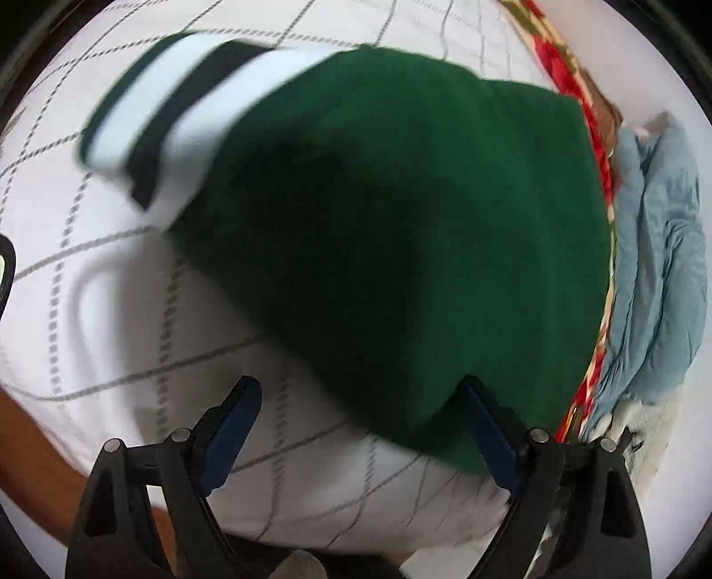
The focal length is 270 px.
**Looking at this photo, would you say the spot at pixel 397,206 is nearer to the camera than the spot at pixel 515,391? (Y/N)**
Y

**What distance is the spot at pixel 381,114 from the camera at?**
about 99 mm

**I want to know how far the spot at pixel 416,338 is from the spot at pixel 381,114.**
about 101 mm

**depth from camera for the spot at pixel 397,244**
about 110 mm

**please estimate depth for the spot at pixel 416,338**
about 117 mm

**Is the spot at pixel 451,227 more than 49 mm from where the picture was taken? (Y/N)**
Y

